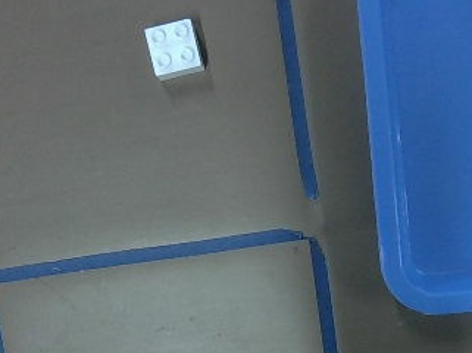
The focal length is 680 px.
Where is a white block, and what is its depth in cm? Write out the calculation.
Position in the image: (175, 55)
Opposite edges: (168, 24), (180, 74)
Span in the image = √((180 − 168)² + (74 − 24)²) = 51 px
Actual span ≈ 3.5 cm
Depth = focal length × actual span ÷ span in the image = 680 × 3.5 ÷ 51 = 46.7 cm
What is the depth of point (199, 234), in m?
0.49
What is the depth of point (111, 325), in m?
0.49
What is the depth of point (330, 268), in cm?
48.8
